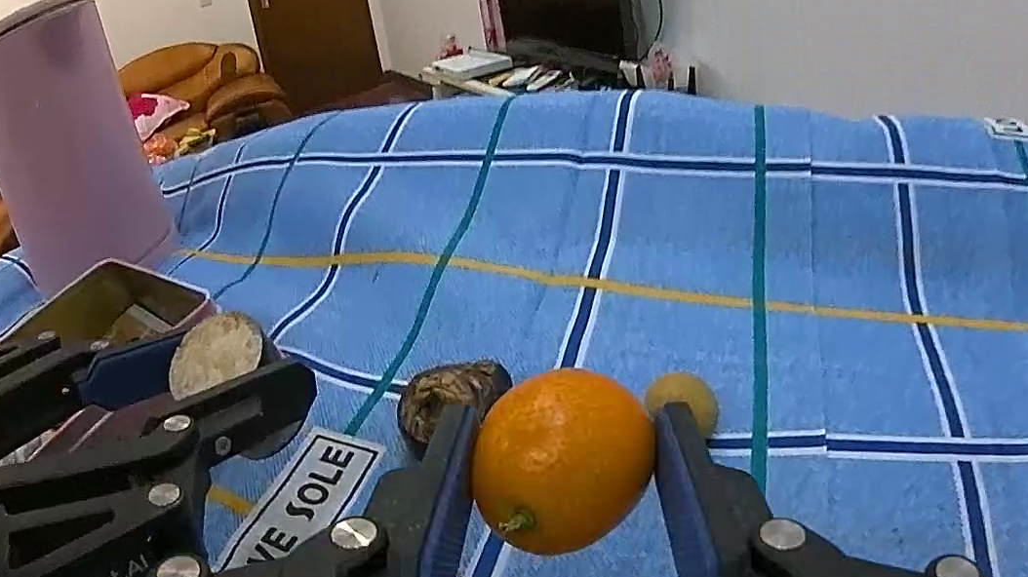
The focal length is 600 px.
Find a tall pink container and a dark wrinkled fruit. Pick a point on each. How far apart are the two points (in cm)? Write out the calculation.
Tall pink container: at (68, 140), depth ≈ 31.0 cm
Dark wrinkled fruit: at (454, 389), depth ≈ 20.7 cm
Difference across the image ≈ 33.7 cm
Depth difference = 31.0 - 20.7 = 10.3 cm
Straight-line distance = √(difference across the image² + depth difference²) = √(33.7² + 10.3²) = 35.2 cm
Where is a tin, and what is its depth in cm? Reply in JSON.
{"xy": [122, 301], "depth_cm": 30.7}
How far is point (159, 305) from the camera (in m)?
0.287
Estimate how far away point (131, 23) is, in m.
3.080
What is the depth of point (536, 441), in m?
0.103
